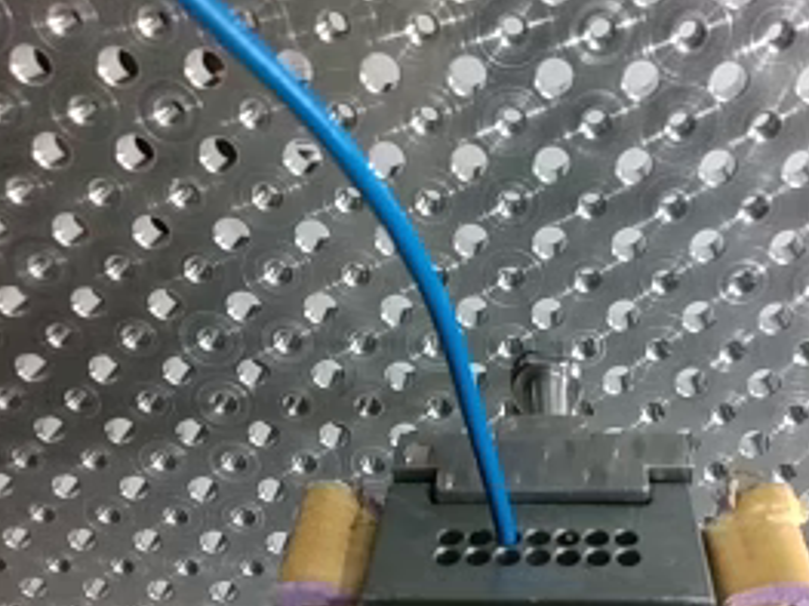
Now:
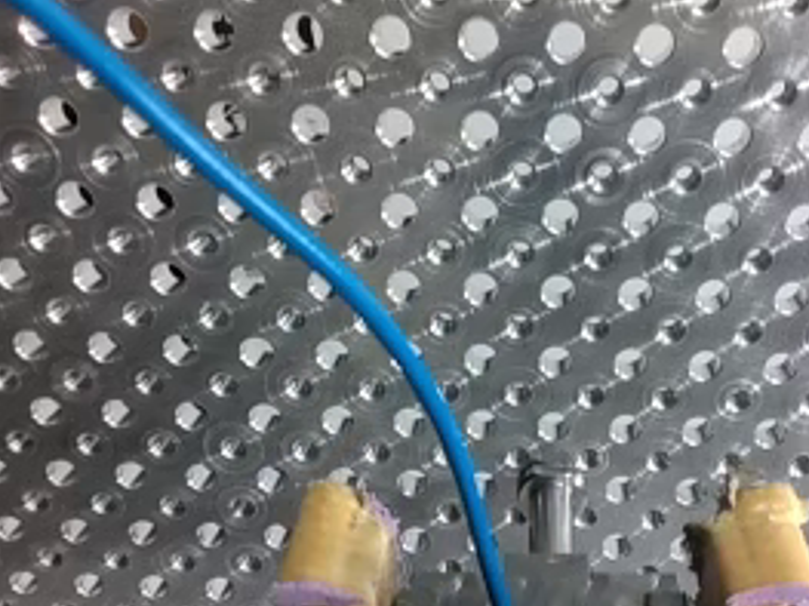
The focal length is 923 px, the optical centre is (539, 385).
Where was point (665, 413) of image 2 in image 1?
[665, 297]
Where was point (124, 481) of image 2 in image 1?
[98, 376]
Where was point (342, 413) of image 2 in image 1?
[326, 301]
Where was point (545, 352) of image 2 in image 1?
[539, 232]
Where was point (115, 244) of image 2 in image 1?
[76, 115]
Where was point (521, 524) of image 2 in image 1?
[515, 416]
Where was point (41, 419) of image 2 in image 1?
[8, 310]
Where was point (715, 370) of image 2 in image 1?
[718, 251]
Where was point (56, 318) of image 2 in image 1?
[18, 198]
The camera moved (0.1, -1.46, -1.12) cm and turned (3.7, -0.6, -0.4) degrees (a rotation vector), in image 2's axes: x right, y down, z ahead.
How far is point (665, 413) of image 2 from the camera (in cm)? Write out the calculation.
Same point in image 1: (665, 297)
Lens distortion: small
Corrected for the turn = (665, 297) rotated by (-3.7, 0.6, 0.4) degrees = (675, 358)
Disparity in y = 358 − 413 = -55 px
Pixels from centre = 358 − 385 = -27 px
Depth = (focal length × move down − pixels from centre × move ahead) / disparity = (923 × (-1.46) − (-27) × (-1.12)) / (-55) = (-1347.58 − 30.24) / (-55) = -1377.82 / (-55) = 25.1 cm
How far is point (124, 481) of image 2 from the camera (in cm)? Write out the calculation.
Same point in image 1: (98, 376)
Lens distortion: small
Corrected for the turn = (98, 376) rotated by (-3.7, 0.6, 0.4) degrees = (109, 433)
Disparity in y = 433 − 481 = -48 px
Pixels from centre = 433 − 385 = 48 px
Depth = (focal length × move down − pixels from centre × move ahead) / disparity = (923 × (-1.46) − 48 × (-1.12)) / (-48) = (-1347.58 − (-53.76)) / (-48) = -1293.82 / (-48) = 27.0 cm
